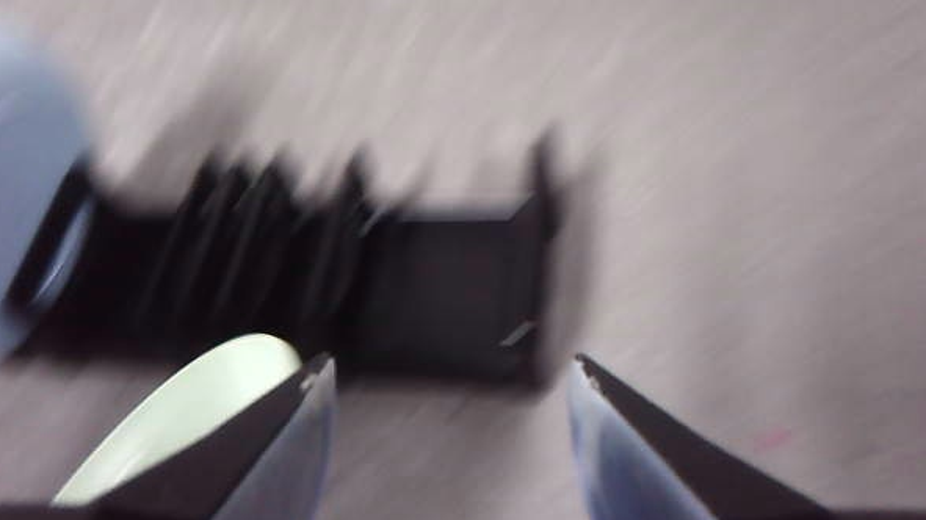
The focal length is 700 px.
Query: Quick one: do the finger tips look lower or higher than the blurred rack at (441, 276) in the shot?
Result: lower
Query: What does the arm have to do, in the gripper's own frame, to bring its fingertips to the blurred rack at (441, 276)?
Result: left: 6 mm, down: 105 mm, forward: 275 mm
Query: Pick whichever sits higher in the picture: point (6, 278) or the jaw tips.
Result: point (6, 278)
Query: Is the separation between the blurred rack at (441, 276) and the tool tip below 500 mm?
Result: yes
